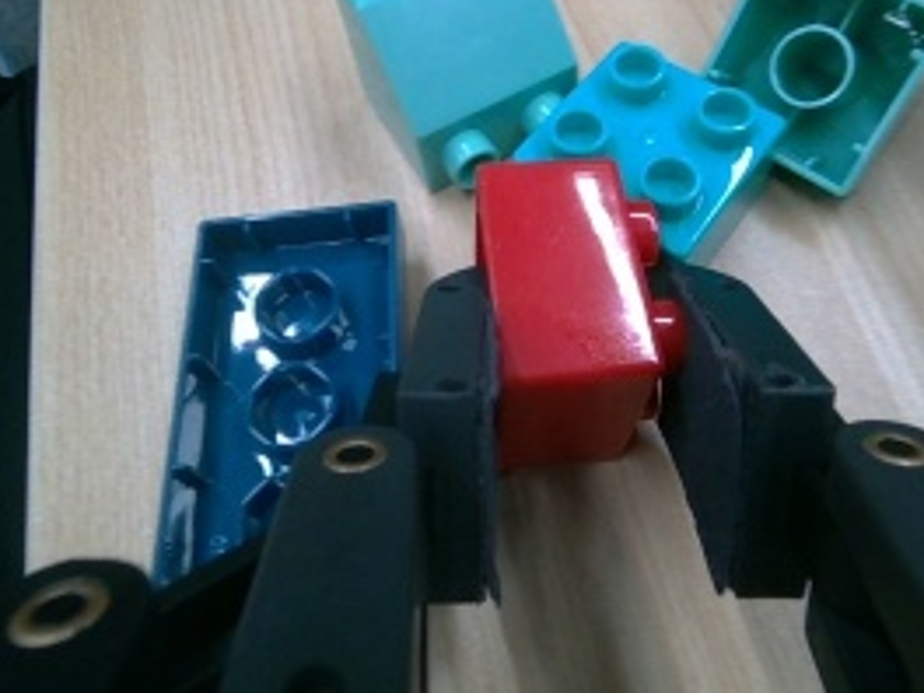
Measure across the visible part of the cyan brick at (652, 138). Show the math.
Actual size ≈ 3.0 cm
Edges: (575, 92), (740, 191)
Size in pixels = sqrt((740 - 575)^2 + (191 - 92)^2) = 192 px
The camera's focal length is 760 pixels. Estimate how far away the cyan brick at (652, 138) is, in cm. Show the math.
Distance from the camera = focal length * actual size / size in pixels = 760 * 3.0 / 192 = 11.9 cm
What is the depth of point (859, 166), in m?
0.119
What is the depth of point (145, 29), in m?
0.165
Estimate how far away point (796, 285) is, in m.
0.126
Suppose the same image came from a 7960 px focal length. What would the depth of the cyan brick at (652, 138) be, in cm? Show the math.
Distance from the camera = focal length * actual size / size in pixels = 7960 * 3.0 / 192 = 124.4 cm
